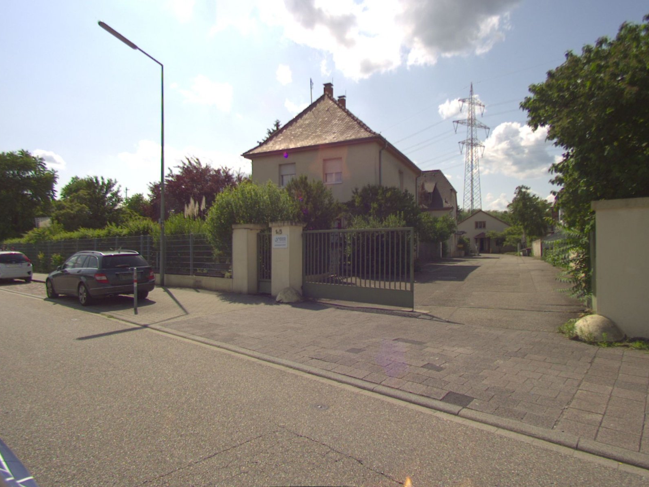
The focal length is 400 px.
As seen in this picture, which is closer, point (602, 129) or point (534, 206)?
point (602, 129)

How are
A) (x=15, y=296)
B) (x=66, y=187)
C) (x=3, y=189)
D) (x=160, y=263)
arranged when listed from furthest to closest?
(x=66, y=187)
(x=3, y=189)
(x=160, y=263)
(x=15, y=296)

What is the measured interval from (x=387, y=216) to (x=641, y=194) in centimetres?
1349

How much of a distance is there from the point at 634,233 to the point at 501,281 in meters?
9.48

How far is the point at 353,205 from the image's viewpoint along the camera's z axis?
68.7 feet

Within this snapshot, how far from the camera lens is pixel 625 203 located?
6.40 m

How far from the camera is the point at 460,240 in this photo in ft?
200

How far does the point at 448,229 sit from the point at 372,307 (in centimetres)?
3297

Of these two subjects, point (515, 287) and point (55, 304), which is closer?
point (55, 304)

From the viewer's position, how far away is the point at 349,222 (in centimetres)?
1965

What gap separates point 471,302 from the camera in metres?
11.0

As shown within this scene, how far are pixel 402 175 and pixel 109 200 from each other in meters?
37.3

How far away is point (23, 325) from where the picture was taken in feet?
26.1

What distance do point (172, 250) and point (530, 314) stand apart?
41.2 feet

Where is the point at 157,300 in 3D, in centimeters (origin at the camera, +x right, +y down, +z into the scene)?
(-478, 160, 1149)

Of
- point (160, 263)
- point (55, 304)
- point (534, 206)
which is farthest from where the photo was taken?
point (534, 206)

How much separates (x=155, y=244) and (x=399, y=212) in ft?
37.8

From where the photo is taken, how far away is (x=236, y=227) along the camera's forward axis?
495 inches

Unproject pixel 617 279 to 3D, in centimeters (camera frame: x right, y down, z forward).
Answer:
(462, 55, 651)

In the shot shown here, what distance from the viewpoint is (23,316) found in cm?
912

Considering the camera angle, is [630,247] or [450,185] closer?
[630,247]

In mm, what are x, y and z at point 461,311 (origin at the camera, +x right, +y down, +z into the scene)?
(3151, 1519, 9436)

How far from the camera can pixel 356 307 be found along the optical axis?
1002cm
